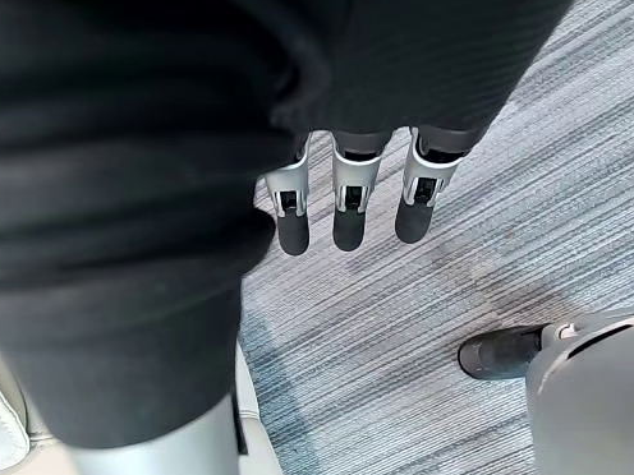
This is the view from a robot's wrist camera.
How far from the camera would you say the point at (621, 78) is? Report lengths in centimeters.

I'd estimate 55.1 cm.

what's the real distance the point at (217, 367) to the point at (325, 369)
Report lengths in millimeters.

About 556 mm apart.

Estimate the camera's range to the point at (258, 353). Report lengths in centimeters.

Maybe 63.4 cm.

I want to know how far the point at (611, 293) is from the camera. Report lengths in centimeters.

Close to 48.6 cm.

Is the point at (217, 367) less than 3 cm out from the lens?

No.

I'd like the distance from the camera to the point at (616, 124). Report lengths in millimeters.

That's 538 mm.

